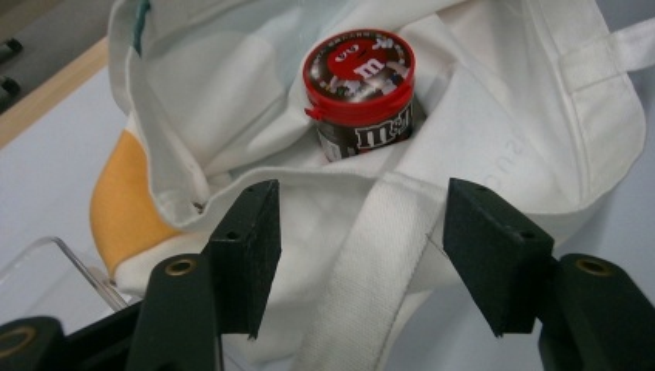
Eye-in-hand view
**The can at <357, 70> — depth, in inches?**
7.2 inches

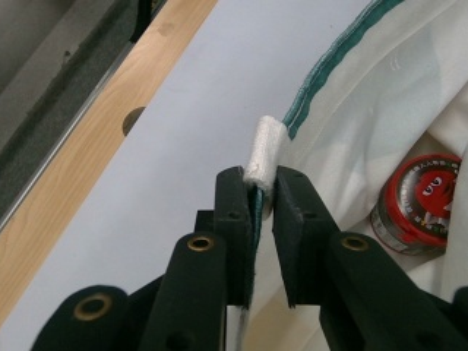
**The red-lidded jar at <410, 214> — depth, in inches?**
8.5 inches

